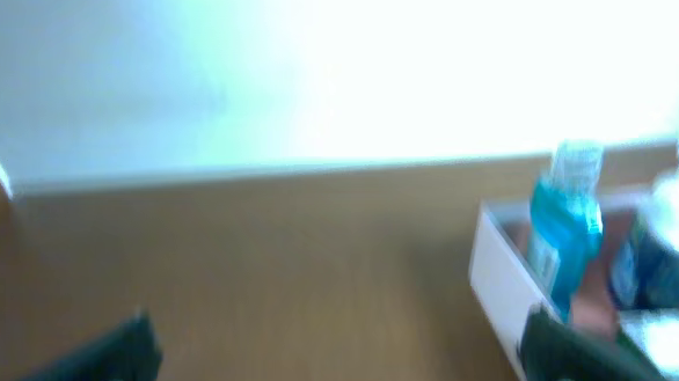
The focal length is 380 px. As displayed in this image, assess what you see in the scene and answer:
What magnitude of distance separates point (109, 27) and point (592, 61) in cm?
74.0

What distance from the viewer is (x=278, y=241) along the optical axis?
19.48 inches

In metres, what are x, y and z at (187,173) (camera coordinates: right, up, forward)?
(-0.273, 0.031, 0.676)

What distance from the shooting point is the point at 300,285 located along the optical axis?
0.42 meters

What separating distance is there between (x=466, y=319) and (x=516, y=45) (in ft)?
1.43

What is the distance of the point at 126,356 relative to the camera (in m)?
0.08

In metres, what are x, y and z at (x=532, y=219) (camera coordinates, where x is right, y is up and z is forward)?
(0.170, -0.026, 0.328)

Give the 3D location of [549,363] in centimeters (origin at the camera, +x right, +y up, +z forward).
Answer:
(4.7, -3.8, 8.1)

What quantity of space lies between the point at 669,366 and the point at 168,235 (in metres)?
0.55

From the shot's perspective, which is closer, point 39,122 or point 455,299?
point 455,299

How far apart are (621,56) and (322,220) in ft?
1.76

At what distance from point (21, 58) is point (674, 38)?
99.9 cm

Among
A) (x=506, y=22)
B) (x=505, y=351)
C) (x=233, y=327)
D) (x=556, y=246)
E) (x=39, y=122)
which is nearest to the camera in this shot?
(x=556, y=246)

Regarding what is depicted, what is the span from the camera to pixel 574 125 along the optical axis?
64.5 centimetres

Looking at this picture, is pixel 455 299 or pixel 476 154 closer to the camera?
pixel 455 299

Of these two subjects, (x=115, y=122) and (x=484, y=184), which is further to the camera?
(x=115, y=122)

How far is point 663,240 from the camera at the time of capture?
30.0 centimetres

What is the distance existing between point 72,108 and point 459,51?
62.6 centimetres

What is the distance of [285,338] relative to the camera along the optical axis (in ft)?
1.18

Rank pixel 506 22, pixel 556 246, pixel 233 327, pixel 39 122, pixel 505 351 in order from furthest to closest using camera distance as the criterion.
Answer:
1. pixel 39 122
2. pixel 506 22
3. pixel 233 327
4. pixel 505 351
5. pixel 556 246

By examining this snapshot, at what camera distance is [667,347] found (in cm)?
28.8

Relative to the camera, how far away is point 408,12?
554 millimetres

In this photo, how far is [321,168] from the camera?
66.9 cm
